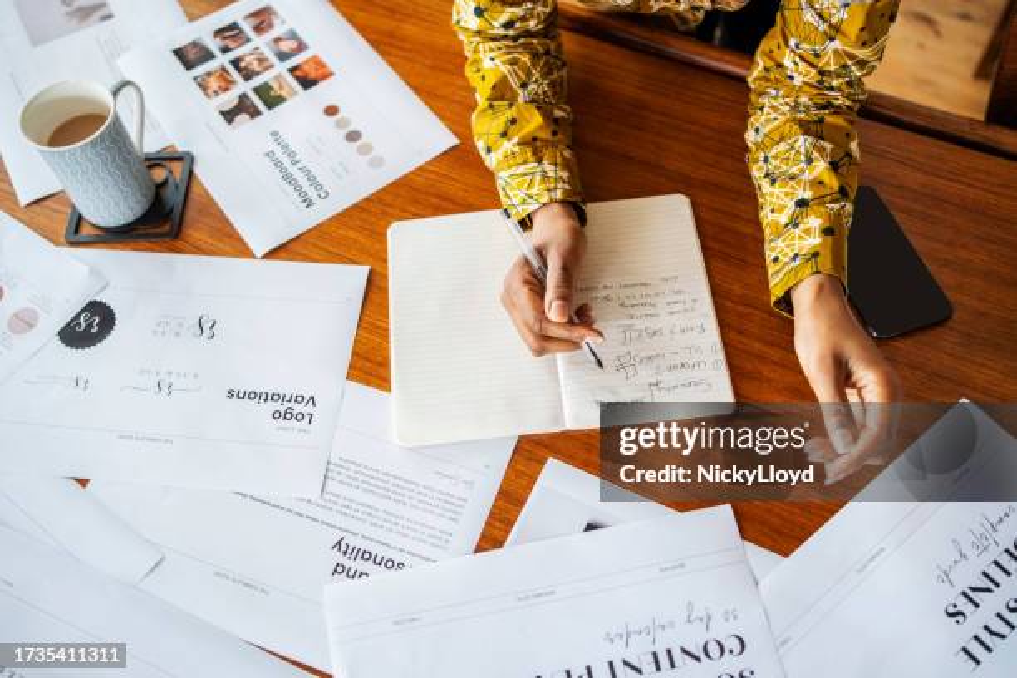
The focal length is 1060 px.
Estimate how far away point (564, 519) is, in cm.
70.4
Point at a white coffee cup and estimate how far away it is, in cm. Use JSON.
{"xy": [93, 155], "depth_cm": 74.6}
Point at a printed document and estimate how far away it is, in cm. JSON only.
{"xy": [316, 535], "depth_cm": 70.3}
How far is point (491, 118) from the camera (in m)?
0.826
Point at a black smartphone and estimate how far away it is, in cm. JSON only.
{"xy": [889, 273], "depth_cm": 77.2}
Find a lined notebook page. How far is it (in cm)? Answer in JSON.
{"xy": [461, 336], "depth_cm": 76.8}
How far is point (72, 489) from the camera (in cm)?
72.2
